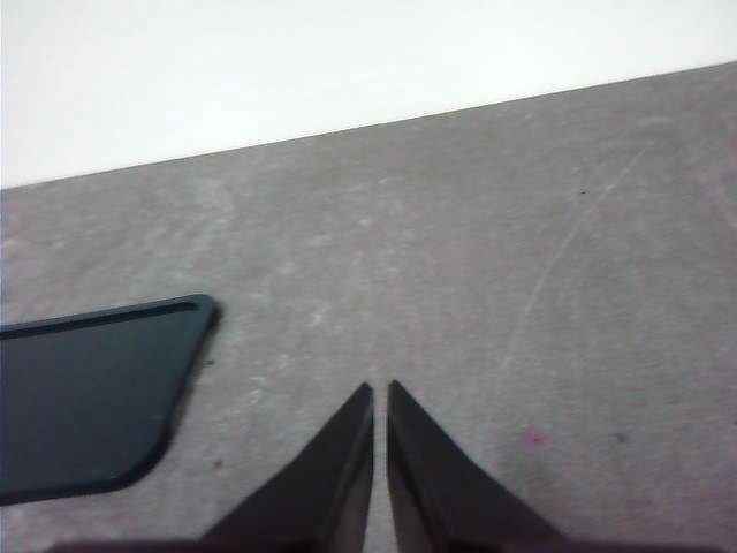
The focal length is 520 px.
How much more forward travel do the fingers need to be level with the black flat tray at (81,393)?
17.5 cm along the approach axis.
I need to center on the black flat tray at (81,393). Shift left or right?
The answer is left.
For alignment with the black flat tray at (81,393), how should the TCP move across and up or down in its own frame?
Move the gripper 18.7 cm left and 11.6 cm down.
